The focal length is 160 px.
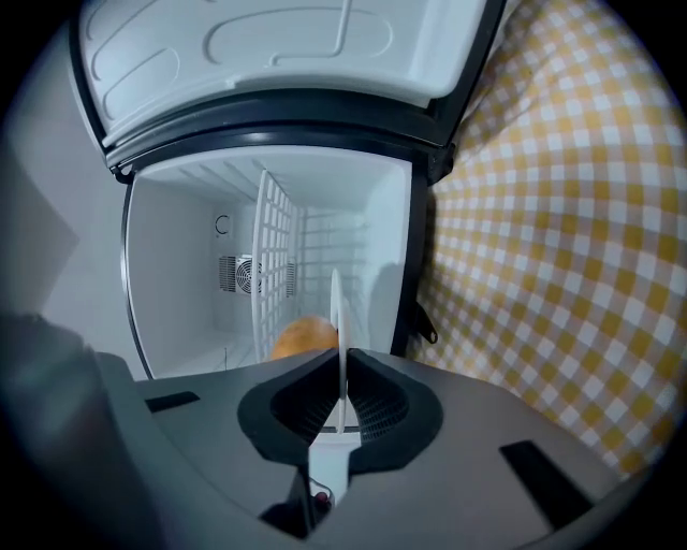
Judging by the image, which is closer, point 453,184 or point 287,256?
point 453,184

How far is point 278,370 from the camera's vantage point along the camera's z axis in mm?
71

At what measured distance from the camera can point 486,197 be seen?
4.26 inches

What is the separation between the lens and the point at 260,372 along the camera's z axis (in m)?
0.067

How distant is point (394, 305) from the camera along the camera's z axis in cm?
18.9

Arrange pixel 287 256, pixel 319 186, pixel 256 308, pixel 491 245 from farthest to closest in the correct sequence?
pixel 287 256 > pixel 319 186 > pixel 256 308 > pixel 491 245

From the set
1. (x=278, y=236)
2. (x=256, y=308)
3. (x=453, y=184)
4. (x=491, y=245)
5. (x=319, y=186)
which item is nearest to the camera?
(x=491, y=245)

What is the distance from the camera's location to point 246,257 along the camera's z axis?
35.3 cm

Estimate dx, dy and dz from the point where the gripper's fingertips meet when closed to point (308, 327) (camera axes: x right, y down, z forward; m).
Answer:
(-0.022, -0.008, 0.018)

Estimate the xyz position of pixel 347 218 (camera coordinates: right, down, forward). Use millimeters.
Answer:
(4, -120, 361)

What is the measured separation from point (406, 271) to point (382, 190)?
0.388 ft

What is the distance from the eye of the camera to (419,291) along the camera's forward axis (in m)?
0.213

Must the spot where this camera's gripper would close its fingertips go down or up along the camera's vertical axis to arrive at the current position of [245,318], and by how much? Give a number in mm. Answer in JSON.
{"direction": "down", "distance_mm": 69}

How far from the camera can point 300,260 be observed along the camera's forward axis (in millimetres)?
372

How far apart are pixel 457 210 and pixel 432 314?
12.3cm

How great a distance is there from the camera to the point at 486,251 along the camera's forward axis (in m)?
0.112

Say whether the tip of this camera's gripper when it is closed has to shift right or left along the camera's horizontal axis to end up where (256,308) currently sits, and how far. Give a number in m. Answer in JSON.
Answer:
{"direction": "left", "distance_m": 0.114}

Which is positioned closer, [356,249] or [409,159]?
[409,159]

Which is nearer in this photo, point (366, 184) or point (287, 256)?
point (366, 184)

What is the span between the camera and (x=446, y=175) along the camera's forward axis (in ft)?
0.518

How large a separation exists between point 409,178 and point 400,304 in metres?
0.144

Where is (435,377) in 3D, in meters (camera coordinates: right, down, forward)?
(0.045, 0.054, 0.067)

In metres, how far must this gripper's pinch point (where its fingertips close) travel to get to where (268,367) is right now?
0.047

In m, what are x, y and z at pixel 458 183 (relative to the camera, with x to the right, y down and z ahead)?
(0.121, -0.094, 0.141)

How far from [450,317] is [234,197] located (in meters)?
0.423

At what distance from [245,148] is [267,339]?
272 mm

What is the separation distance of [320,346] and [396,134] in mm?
190
